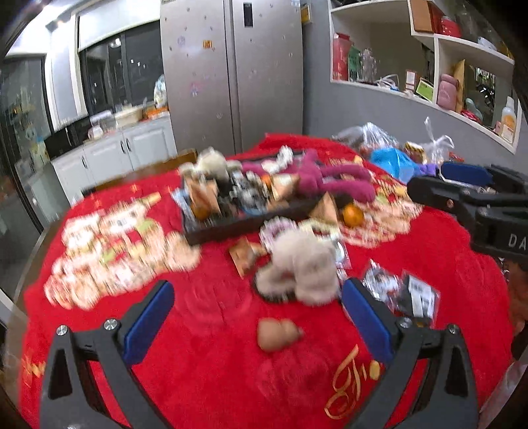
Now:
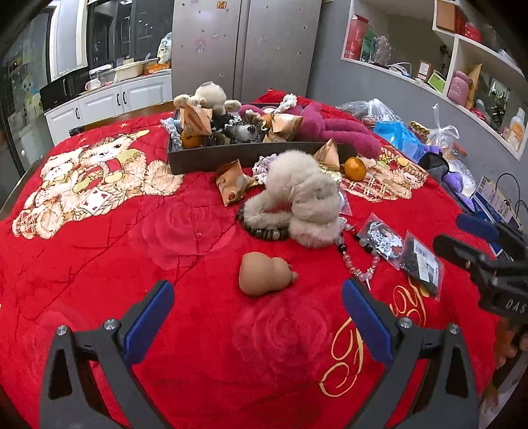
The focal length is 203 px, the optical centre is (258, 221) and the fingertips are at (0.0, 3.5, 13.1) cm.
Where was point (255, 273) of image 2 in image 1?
[270, 336]
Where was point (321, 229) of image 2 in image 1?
[320, 292]
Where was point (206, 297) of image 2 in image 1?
[233, 355]
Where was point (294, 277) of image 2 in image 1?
[301, 334]
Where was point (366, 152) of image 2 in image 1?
[361, 200]
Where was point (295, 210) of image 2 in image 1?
[297, 281]
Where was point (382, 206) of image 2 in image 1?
[379, 250]
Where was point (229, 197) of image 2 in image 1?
[243, 269]
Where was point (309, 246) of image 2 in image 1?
[312, 305]
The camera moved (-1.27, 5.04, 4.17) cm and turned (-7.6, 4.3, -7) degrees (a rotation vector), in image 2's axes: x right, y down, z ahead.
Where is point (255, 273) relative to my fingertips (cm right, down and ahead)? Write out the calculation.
In image 1: (270, 336)
Lens distortion: too large to triangulate
Depth by eye ≈ 14.4 cm
Right of the camera = (x − centre x) × depth / focal length = (255 − 258) × 14.4 / 203 = -0.2 cm
Down from the camera = (y − centre y) × depth / focal length = (273 − 221) × 14.4 / 203 = 3.7 cm
Offset = (right, down, depth) − fingertips = (-0.2, 3.7, 14.4) − (0.0, 3.5, 13.1) = (-0.2, 0.2, 1.3) cm
Would closing now pinch that exact spot? maybe
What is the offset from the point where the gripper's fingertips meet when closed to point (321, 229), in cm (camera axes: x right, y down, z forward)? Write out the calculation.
In image 1: (320, 292)
Lens distortion: too large to triangulate
Depth by eye ≈ 17.4 cm
Right of the camera ≈ 5.6 cm
Down from the camera ≈ 0.7 cm
Offset = (right, down, depth) − fingertips = (5.6, 0.7, 17.4) − (0.0, 3.5, 13.1) = (5.6, -2.8, 4.3) cm
Would closing now pinch that exact spot? no
